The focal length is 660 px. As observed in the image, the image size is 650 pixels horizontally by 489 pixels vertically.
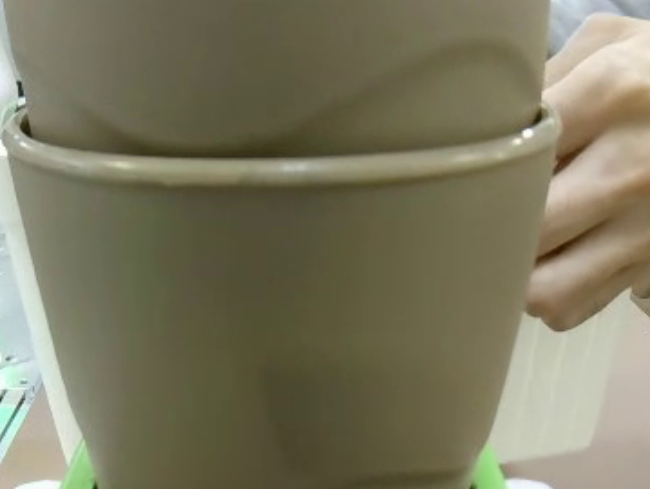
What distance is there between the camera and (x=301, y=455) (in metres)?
0.084

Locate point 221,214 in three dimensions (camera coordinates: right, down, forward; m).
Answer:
(-0.011, -0.003, 0.068)

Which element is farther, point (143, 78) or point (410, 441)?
point (410, 441)

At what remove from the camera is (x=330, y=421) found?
0.082 meters

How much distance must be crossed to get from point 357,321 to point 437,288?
1.1cm

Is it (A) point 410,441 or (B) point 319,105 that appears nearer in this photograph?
(B) point 319,105

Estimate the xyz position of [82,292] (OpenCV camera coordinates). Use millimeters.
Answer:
(-30, 6, 77)

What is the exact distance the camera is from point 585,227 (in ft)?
0.603

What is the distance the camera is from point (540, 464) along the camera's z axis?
434 mm

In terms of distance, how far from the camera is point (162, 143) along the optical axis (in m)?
0.068

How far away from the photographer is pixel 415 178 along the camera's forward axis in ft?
0.230

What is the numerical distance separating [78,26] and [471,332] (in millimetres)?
62

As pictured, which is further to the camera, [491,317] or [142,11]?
[491,317]

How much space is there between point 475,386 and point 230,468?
37 mm

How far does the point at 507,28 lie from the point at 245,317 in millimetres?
46

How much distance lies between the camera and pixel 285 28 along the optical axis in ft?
0.207

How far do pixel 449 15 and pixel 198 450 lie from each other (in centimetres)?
6.3

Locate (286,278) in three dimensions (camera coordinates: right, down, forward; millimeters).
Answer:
(-4, 4, 72)

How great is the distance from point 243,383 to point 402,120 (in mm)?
37

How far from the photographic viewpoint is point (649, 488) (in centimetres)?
40.0

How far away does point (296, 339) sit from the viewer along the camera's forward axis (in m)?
0.076
